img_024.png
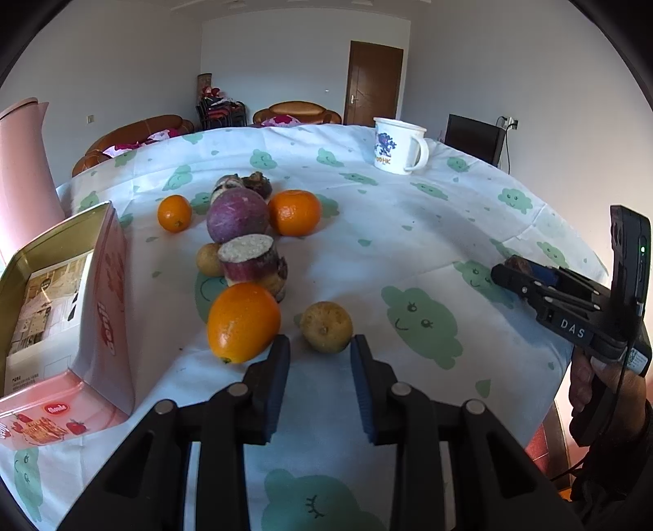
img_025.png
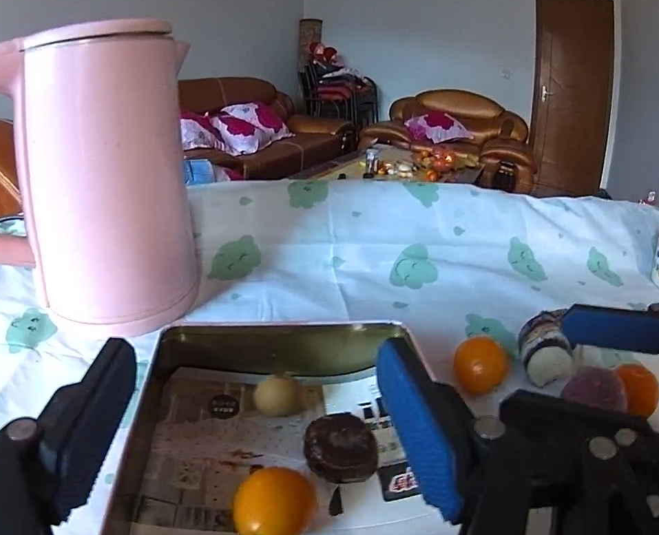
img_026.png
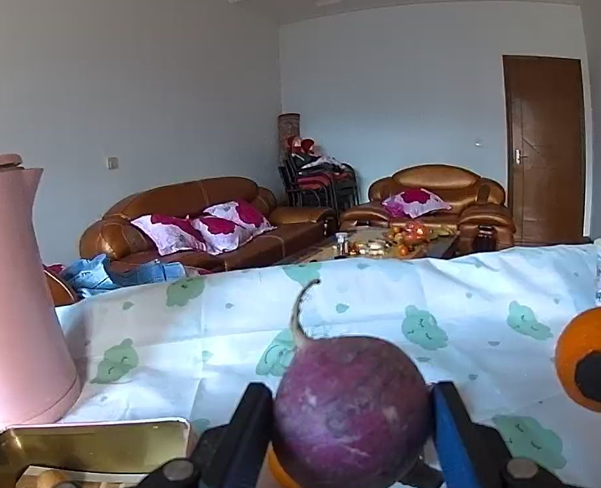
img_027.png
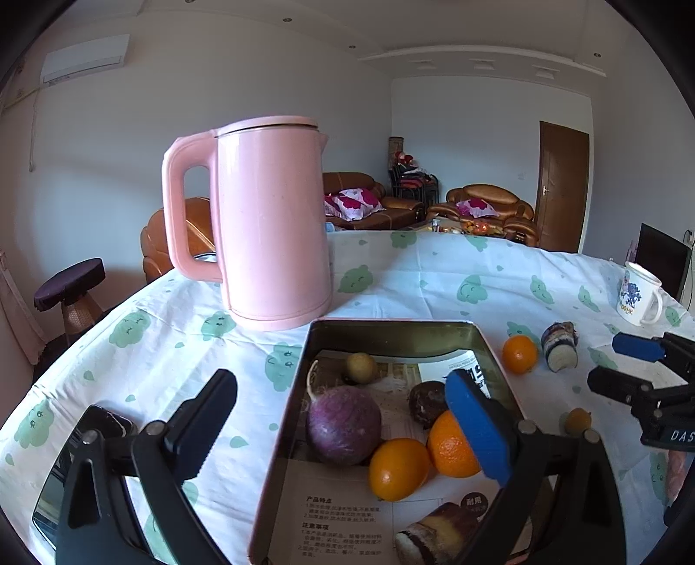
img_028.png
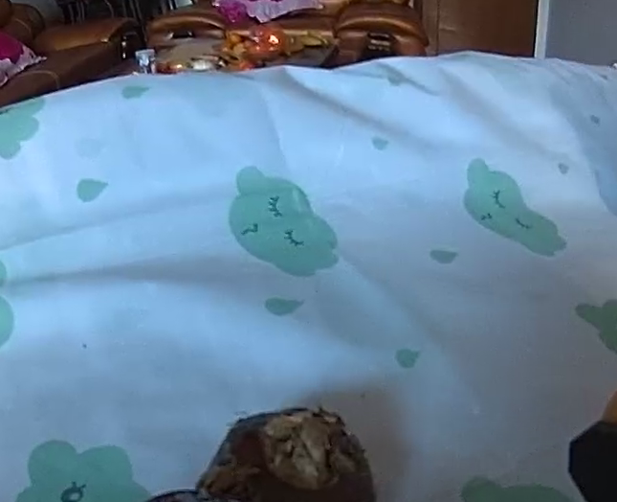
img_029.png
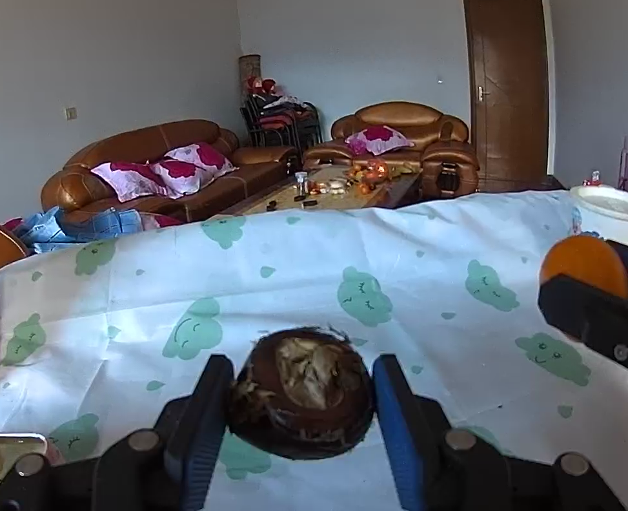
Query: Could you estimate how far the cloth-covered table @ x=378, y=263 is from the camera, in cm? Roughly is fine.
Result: About 36 centimeters from the camera.
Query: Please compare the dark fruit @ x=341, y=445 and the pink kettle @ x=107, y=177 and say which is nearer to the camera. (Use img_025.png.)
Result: The closer one is the dark fruit.
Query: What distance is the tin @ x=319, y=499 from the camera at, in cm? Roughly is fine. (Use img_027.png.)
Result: The depth is 13 centimeters.
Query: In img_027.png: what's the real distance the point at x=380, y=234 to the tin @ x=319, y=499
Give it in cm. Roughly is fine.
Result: They're about 38 centimeters apart.
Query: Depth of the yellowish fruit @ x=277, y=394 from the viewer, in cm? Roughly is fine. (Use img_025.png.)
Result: Maybe 23 centimeters.
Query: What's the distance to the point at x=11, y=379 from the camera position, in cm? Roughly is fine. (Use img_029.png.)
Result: It's 25 centimeters away.
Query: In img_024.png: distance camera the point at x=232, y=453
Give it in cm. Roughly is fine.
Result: I'd estimate 5 centimeters.
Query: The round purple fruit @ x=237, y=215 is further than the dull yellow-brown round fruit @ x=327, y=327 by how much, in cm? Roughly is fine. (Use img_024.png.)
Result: My estimate is 5 centimeters.
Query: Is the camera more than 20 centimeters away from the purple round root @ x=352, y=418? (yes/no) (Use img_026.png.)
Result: No.
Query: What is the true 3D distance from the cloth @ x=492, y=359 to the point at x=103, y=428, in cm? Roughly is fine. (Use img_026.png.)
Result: Looks like 32 centimeters.
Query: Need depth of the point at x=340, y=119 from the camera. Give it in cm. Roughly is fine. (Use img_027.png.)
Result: Its depth is about 307 centimeters.
